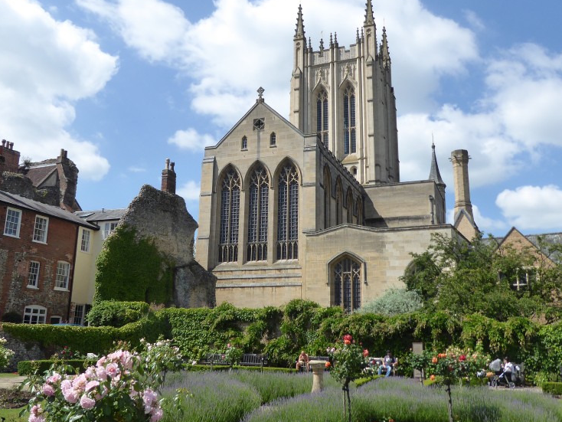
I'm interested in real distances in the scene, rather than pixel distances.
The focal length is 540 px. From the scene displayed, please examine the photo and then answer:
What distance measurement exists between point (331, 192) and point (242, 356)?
65.9 feet

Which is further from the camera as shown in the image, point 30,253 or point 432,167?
point 432,167

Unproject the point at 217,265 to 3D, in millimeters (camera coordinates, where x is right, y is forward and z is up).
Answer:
(-4541, 38579, -3891)

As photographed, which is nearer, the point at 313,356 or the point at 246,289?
the point at 313,356

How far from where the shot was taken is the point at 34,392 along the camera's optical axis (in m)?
5.54

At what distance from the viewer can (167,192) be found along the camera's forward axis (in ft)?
105

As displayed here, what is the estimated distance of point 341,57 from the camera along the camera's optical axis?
6155 centimetres

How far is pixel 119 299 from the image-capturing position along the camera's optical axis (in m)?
27.7

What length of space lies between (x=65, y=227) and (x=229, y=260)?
1263 cm

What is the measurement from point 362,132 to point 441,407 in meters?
49.3

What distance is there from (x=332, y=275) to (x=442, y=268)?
22.7 ft

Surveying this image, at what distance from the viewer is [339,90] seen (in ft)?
198

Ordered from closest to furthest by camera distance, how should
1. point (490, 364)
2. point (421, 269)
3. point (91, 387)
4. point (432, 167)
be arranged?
point (91, 387)
point (490, 364)
point (421, 269)
point (432, 167)

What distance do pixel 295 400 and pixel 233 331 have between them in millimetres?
15898

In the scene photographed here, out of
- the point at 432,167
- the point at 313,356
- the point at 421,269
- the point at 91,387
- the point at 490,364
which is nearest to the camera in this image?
the point at 91,387

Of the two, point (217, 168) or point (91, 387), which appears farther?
point (217, 168)

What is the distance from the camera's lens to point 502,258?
2808 centimetres

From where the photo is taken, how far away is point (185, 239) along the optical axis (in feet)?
108

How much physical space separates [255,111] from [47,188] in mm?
17454

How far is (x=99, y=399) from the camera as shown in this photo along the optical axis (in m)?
4.76

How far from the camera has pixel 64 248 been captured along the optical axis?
1147 inches

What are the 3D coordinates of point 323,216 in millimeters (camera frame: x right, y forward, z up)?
(3030, 38670, -375)

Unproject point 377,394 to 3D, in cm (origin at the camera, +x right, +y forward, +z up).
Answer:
(202, 1140, -385)
